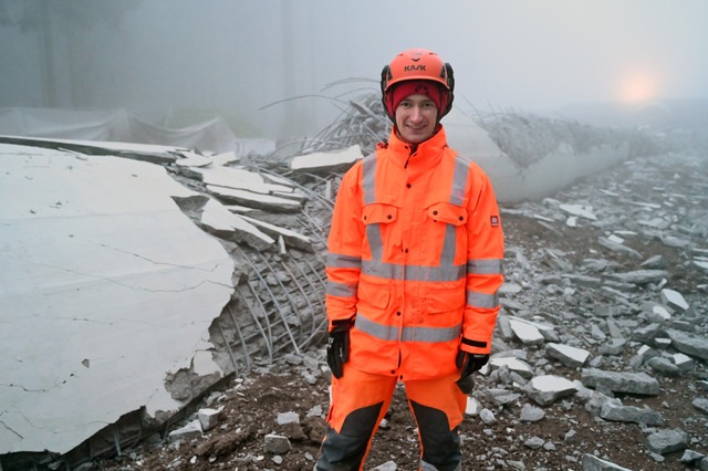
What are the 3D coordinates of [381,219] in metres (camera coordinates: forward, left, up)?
(2.04, -0.11, 0.07)

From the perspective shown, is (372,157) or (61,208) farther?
(61,208)

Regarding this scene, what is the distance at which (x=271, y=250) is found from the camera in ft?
14.3

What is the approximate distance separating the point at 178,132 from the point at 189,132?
1.30ft

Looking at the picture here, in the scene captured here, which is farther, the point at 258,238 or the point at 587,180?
the point at 587,180

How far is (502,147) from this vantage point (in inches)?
390

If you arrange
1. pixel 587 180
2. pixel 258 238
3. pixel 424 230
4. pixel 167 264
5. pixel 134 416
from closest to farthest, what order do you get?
pixel 424 230 < pixel 134 416 < pixel 167 264 < pixel 258 238 < pixel 587 180

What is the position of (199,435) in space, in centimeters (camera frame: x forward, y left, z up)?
(298, 95, -123)

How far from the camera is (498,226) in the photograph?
2076 millimetres

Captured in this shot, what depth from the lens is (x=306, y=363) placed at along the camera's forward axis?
153 inches

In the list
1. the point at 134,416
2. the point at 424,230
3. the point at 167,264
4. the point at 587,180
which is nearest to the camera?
the point at 424,230

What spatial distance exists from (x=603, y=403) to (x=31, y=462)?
365 cm

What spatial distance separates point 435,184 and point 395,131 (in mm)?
304

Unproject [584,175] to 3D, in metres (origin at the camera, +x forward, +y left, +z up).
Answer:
(14.38, -6.86, 1.79)

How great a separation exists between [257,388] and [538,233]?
20.7ft

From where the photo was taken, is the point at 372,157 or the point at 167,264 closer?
the point at 372,157

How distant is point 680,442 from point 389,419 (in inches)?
73.7

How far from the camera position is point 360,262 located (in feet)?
7.11

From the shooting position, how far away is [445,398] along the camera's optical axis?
204 centimetres

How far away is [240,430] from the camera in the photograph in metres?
2.98

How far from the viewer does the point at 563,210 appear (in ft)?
34.1

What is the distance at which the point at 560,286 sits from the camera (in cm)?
617

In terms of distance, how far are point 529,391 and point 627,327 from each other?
2.11 m
